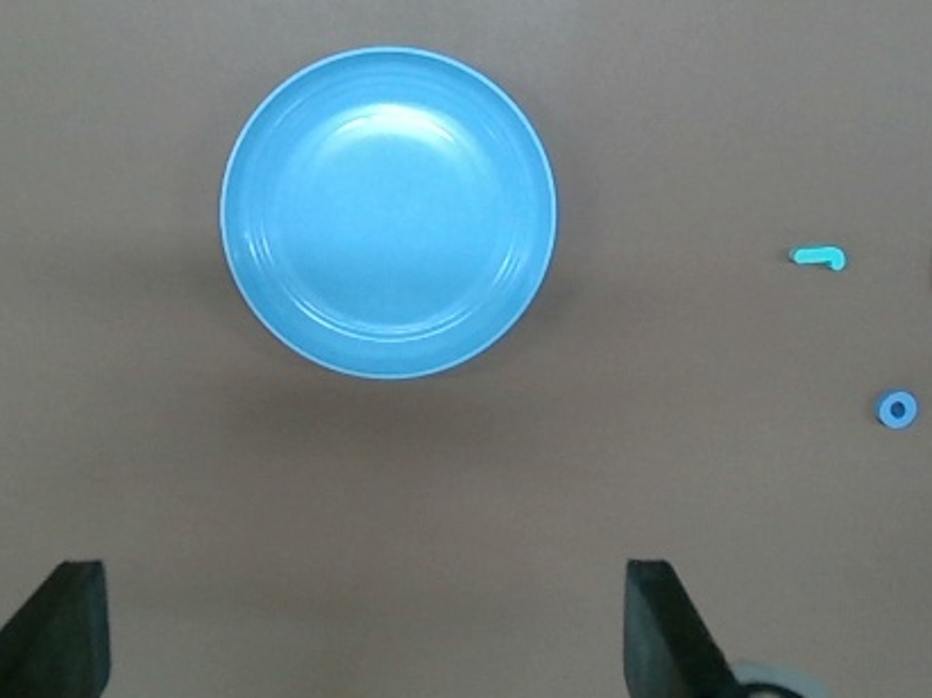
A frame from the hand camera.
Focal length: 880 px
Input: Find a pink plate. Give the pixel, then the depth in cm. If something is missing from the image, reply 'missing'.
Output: missing
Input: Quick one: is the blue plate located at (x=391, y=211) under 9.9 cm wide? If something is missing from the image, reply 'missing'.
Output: no
